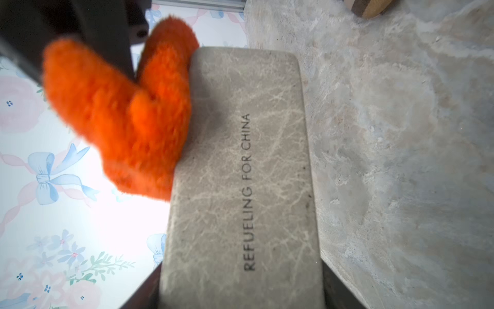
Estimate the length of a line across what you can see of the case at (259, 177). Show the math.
Real span ~ 6.2 cm
Edge pixels: (174, 177), (311, 177)
Span in pixels = 311 - 174 = 137 px
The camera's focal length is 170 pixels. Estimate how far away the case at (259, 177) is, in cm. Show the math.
Distance = focal length * real span / span in pixels = 170 * 6.2 / 137 = 7.7 cm
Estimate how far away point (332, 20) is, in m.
0.26
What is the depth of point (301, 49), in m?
0.34
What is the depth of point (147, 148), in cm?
6.8
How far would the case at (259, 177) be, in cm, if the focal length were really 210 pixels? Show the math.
Distance = focal length * real span / span in pixels = 210 * 6.2 / 137 = 9.5 cm
